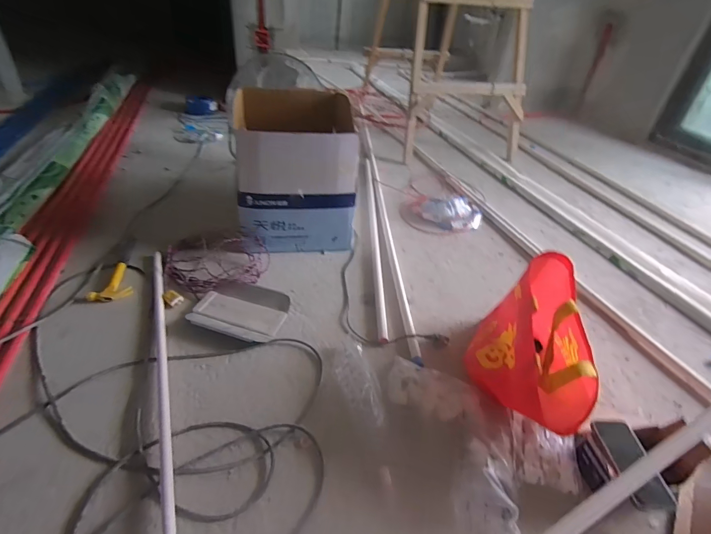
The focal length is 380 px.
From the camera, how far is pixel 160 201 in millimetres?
1510

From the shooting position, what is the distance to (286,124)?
147.9 centimetres

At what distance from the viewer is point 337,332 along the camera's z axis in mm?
1020

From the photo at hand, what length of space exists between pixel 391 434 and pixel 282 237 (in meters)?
0.693

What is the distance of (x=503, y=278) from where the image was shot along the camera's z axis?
1240 millimetres

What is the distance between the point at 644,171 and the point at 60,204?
2.929 m

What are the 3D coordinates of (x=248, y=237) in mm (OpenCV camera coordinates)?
(-340, -95, 1206)

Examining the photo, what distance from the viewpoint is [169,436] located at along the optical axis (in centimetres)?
74.9

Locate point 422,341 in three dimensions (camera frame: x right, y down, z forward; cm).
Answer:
(17.8, 19.8, 100.3)

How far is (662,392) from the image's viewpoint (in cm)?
96.6

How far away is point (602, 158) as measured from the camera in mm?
2379

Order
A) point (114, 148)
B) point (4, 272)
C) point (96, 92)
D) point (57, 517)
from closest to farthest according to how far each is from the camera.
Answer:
point (57, 517) → point (4, 272) → point (114, 148) → point (96, 92)

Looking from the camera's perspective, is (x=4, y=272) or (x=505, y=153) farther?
(x=505, y=153)

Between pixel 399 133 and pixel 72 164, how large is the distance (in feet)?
5.427

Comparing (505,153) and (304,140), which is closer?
(304,140)

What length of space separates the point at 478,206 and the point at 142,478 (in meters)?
1.446

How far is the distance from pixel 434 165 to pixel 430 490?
148.4cm

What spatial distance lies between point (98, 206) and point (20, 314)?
0.517 meters

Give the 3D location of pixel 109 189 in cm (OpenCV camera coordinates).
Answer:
(-94.7, -29.8, 146.2)

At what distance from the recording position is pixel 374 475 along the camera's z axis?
2.404 feet

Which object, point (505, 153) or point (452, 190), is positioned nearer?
point (452, 190)

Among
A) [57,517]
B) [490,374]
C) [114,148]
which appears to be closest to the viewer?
[57,517]

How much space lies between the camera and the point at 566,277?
810mm
